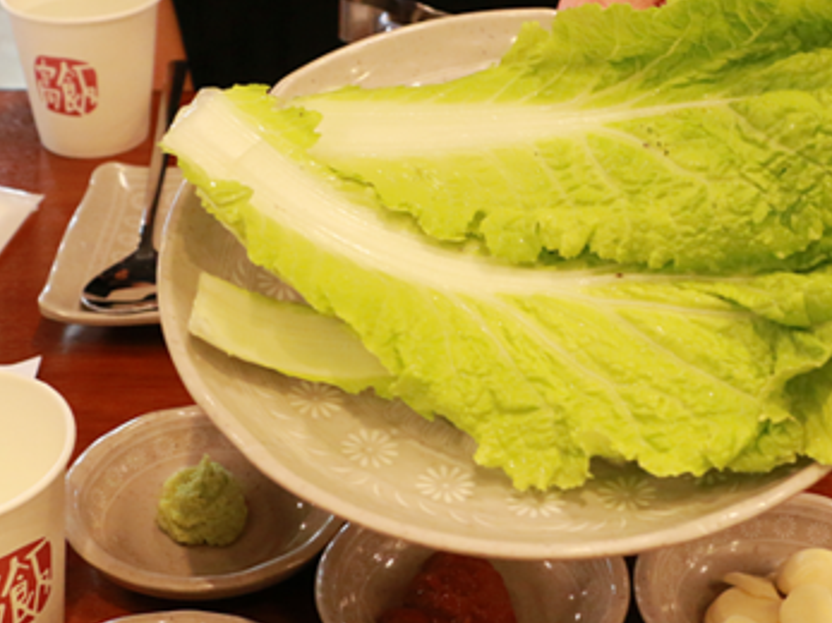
What is the depth value of the point at (x=780, y=374)?
a) 17.9 inches
b) 31.7 inches
a
depth of the white ceramic dish at (x=401, y=442)
a) 32.1 inches
b) 91.5 inches
c) 54.2 inches
d) 19.0 inches
d
Find the depth of the point at (x=636, y=432).
a) 11.4 inches
b) 17.9 inches
b
Tell me how far into the scene the point at (x=466, y=398) sits, measured from the camera.
a) 29.7 inches
b) 18.3 inches
c) 48.2 inches
b
Could you estimate how far the point at (x=655, y=192) is from the camera?
a) 19.2 inches
b) 6.9 inches
c) 11.5 inches
d) 32.1 inches
a
Any idea how far the point at (x=636, y=432) is from the white ceramic dish at (x=401, y=442)?
a) 6.7 inches
b) 4.3 inches
c) 2.8 inches
c
If you measured straight from the point at (x=655, y=192) to the point at (x=466, y=398) with a ruler, what would you get?
a) 3.1 inches
b) 1.7 inches
c) 5.7 inches
d) 10.5 inches
a
